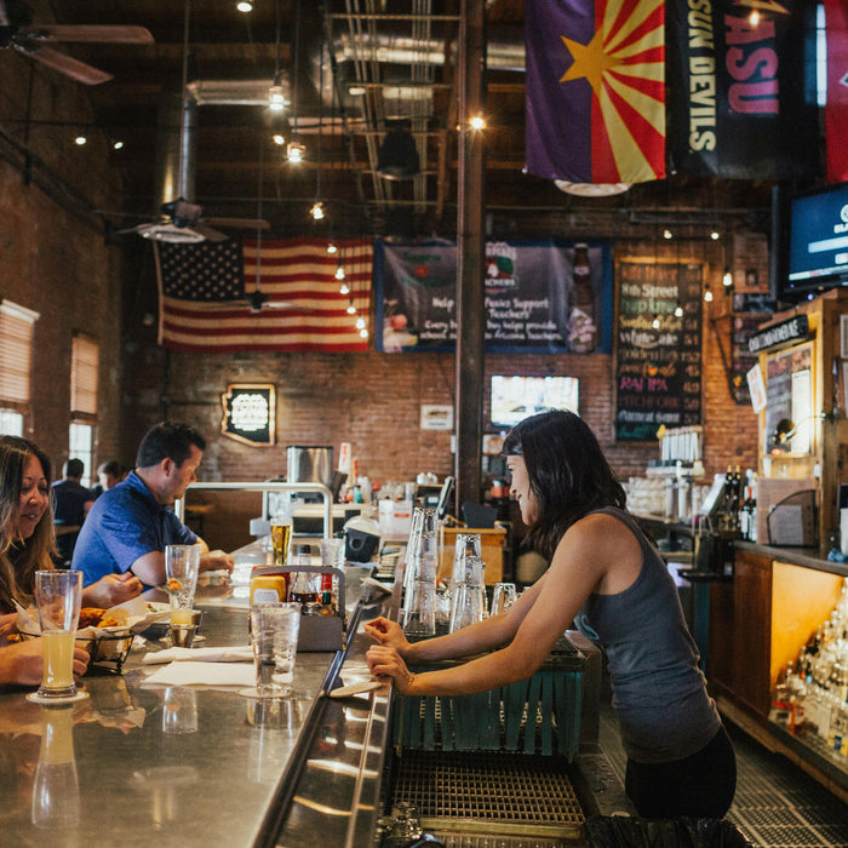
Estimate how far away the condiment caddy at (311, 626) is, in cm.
183.1
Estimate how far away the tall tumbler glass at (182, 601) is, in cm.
207.2
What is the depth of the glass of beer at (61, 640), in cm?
143.4
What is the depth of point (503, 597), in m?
2.30
